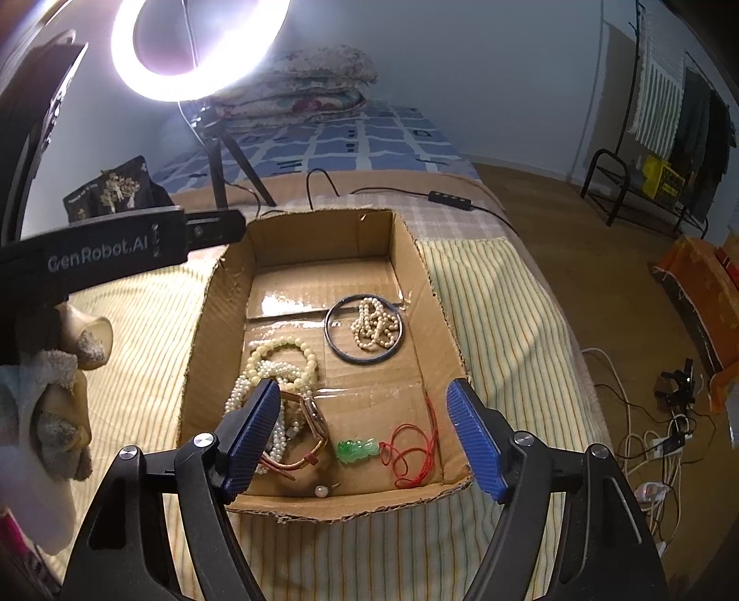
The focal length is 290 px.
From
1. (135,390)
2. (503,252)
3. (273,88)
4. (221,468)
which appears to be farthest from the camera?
(273,88)

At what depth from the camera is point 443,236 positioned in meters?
0.360

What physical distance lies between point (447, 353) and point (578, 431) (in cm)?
15.6

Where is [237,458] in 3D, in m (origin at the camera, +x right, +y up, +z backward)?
(-0.038, -0.045, -0.071)

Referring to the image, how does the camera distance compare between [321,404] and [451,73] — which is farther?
[451,73]

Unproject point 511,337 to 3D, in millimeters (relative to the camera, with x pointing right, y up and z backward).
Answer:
(142, -29, -247)

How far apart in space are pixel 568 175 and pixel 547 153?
0.252m

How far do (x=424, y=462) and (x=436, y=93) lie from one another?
5.478ft

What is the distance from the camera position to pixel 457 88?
115.2 centimetres

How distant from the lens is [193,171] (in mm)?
632

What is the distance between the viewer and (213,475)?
0.206 ft

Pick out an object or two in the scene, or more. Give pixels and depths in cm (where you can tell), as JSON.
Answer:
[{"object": "dark bangle", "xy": [364, 360]}, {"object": "red-strap watch", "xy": [313, 416], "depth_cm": 17.2}, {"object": "cream bead bracelet", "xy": [281, 346]}, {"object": "green jade pendant", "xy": [353, 450], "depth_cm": 17.9}, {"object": "small pearl string", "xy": [374, 328]}, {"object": "loose pearl", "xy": [322, 491], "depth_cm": 16.0}]

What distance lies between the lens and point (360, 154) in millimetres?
634

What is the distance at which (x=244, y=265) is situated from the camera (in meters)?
0.280

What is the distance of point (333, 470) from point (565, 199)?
5.766 ft

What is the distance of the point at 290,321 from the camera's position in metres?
0.263

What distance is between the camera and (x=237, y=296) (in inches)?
10.10

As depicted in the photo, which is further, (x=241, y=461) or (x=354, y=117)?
(x=354, y=117)
